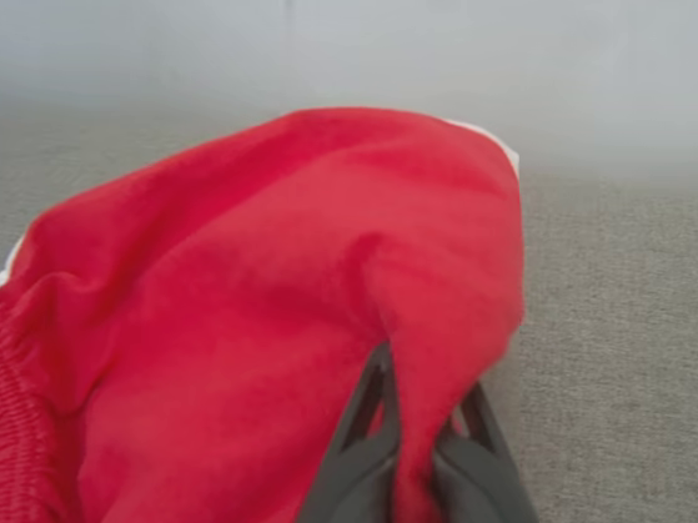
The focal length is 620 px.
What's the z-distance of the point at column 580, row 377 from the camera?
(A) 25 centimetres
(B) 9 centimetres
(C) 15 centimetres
C

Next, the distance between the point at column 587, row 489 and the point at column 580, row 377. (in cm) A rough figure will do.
3 centimetres

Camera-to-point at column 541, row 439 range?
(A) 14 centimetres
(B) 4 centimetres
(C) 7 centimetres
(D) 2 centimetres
A

